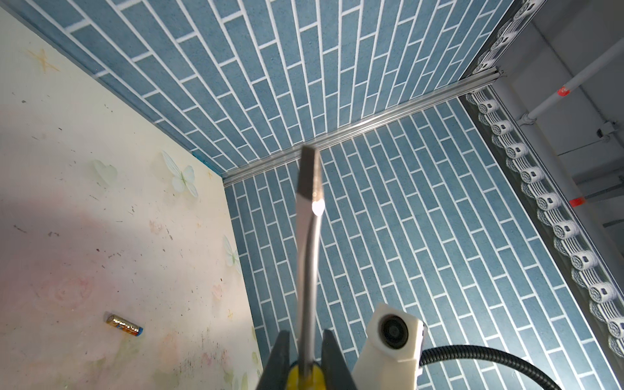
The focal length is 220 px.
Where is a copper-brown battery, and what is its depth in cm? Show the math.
Location: (122, 324)
Edge pixels: (108, 317), (141, 333)
Apparent size = sqrt((141 - 108)^2 + (333 - 317)^2) = 37 px
Real size ≈ 4.2 cm
Depth = focal length * real size / apparent size = 220 * 4.2 / 37 = 25.0 cm
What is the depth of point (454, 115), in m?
0.71
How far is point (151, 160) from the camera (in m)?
0.42
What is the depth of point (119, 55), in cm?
35.8
